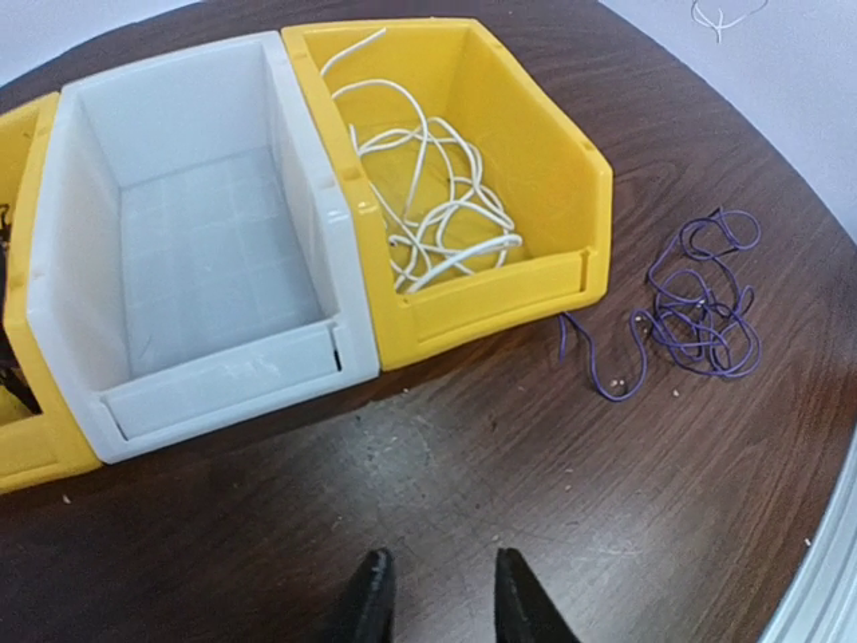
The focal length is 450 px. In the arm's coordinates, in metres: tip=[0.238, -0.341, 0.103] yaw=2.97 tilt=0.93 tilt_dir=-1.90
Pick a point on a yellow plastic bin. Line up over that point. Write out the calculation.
Yellow plastic bin: at (552, 180)
Spot straight below the gripper: (399, 563)
Offset right in the image: about 0.061 m
Offset up in the image: about 0.173 m
Image right, in the arm's axes = (cos(yaw), sin(yaw)) = (cos(2.97), sin(2.97)) = (-0.985, 0.171)
Image up, in the arm's axes = (-sin(yaw), cos(yaw)) = (-0.171, -0.985)
Move = offset right * image right + offset up * image up = 0.061 * (-0.985, 0.171) + 0.173 * (-0.171, -0.985) = (-0.090, -0.160) m
Goal = tip + move = (0.238, -0.341) + (-0.090, -0.160) = (0.148, -0.501) m
Length of the move = sqrt((-0.090)^2 + (-0.160)^2) = 0.184 m
Lined up to begin with (within 0.02 m)? 0.184 >= 0.02, so no
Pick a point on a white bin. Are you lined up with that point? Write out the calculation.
White bin: at (197, 307)
Spot straight below the gripper: (399, 563)
Offset right in the image: about -0.106 m
Offset up in the image: about 0.108 m
Image right, in the arm's axes = (cos(yaw), sin(yaw)) = (cos(2.97), sin(2.97)) = (-0.985, 0.171)
Image up, in the arm's axes = (-sin(yaw), cos(yaw)) = (-0.171, -0.985)
Move = offset right * image right + offset up * image up = -0.106 * (-0.985, 0.171) + 0.108 * (-0.171, -0.985) = (0.086, -0.125) m
Goal = tip + move = (0.238, -0.341) + (0.086, -0.125) = (0.324, -0.466) m
Length of the move = sqrt(0.086^2 + (-0.125)^2) = 0.152 m
Lined up (within 0.02 m)? 0.152 >= 0.02, so no
